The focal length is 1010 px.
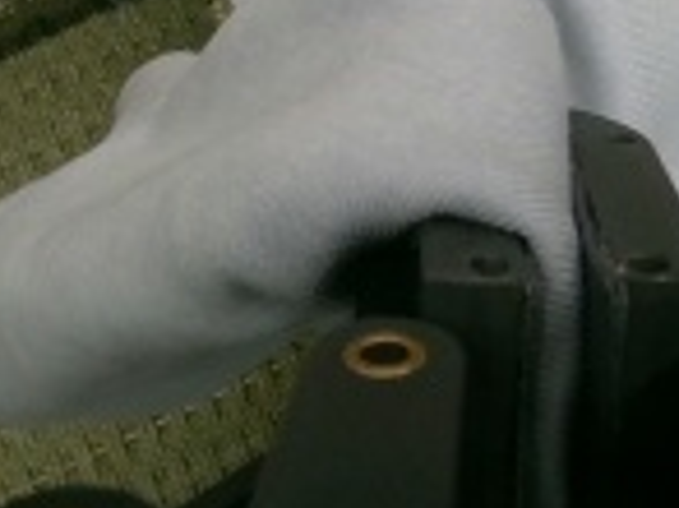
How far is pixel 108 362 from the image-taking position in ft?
0.386

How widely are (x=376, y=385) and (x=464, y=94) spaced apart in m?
0.032

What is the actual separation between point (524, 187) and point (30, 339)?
0.203 ft

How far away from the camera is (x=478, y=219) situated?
0.089m

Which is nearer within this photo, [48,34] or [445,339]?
[445,339]

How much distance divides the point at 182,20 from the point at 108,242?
0.349m

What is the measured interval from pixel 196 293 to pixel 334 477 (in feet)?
0.139

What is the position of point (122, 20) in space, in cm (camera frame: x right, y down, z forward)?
(-9.4, -10.3, 44.0)

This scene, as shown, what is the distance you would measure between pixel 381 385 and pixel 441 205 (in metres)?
0.024

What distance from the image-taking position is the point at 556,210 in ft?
0.290

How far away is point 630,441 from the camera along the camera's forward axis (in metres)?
0.080

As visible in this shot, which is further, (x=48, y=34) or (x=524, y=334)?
(x=48, y=34)

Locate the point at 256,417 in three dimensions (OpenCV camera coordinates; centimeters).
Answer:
(-3.2, 6.4, 41.1)

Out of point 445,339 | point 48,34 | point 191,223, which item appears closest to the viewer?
point 445,339

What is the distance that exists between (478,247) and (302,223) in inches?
0.68

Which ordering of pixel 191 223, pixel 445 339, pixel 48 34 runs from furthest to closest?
1. pixel 48 34
2. pixel 191 223
3. pixel 445 339

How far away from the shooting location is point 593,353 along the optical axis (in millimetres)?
84

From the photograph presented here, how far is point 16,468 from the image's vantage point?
16.40 inches

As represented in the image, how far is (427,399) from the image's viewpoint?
68mm

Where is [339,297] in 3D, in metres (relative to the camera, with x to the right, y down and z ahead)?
(0.000, 0.004, 0.101)

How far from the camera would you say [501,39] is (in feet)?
0.306

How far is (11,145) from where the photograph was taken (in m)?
0.435
